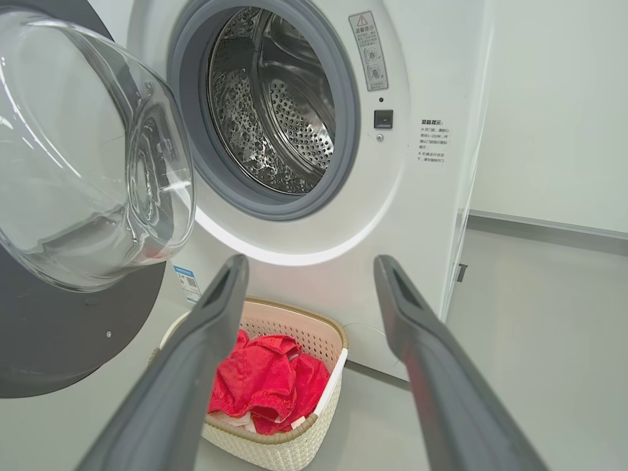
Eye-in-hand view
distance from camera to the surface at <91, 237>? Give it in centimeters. Approx. 29 centimeters.
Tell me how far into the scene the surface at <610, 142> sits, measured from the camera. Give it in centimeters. Approx. 76 centimeters.
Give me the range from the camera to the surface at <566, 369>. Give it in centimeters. Approx. 59 centimeters.
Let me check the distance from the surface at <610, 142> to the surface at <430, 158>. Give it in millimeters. Approx. 710 millimeters.
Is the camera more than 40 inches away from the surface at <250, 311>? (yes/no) No.
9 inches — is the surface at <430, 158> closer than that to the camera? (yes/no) No.
